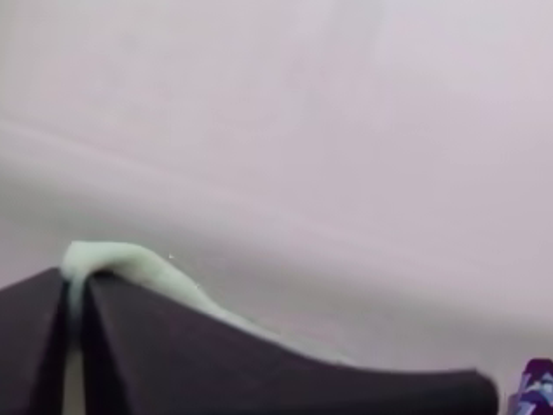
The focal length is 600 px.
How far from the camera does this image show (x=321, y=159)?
645 mm

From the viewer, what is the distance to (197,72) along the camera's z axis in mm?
560

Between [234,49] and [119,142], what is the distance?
0.469 ft

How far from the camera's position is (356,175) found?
0.668m

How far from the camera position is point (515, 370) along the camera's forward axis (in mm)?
949

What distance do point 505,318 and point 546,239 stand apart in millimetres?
130

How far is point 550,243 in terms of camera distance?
2.751ft

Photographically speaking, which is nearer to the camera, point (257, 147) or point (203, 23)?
point (203, 23)

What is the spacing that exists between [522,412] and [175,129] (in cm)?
56.9

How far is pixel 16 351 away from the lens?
6.0 cm

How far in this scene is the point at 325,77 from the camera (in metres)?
0.606

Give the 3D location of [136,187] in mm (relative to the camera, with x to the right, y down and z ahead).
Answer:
(-139, -20, 590)

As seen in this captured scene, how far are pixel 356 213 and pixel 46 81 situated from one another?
0.372 metres

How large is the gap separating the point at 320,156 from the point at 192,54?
178 mm

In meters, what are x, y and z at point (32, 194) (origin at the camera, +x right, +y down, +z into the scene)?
(-0.238, -0.011, 0.556)

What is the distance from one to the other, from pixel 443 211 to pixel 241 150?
0.936 feet

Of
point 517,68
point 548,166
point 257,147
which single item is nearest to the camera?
point 257,147

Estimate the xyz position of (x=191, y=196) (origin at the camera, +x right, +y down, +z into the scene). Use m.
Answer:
(-0.087, -0.012, 0.613)

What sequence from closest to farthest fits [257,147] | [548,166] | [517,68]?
1. [257,147]
2. [517,68]
3. [548,166]

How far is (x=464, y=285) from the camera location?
2.642ft

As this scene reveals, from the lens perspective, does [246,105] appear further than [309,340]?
No

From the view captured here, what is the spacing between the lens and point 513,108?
2.326 feet

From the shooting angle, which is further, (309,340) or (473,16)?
(309,340)
